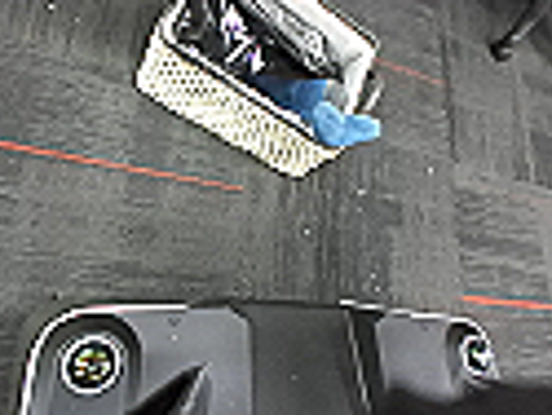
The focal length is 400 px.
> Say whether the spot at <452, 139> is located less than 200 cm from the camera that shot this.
Yep
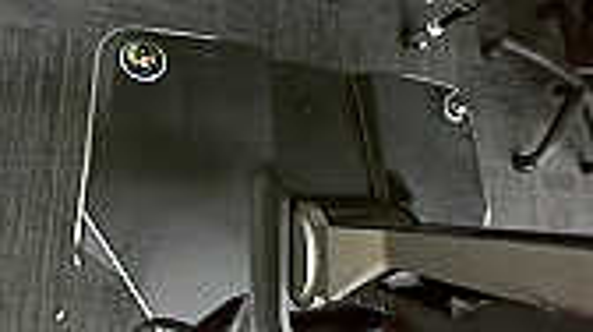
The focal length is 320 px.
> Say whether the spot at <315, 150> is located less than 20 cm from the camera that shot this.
Nope
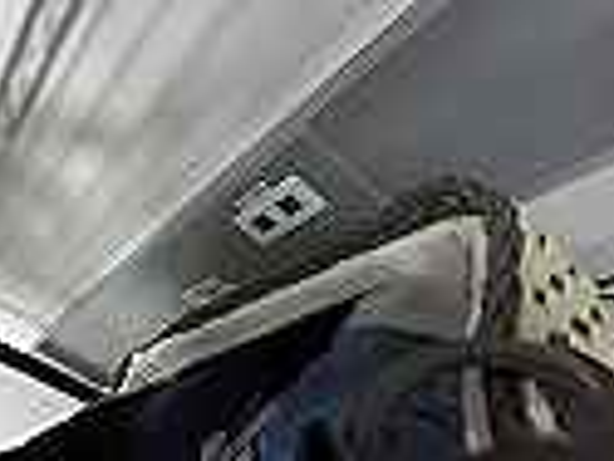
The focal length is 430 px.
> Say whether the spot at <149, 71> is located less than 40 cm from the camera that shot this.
Yep
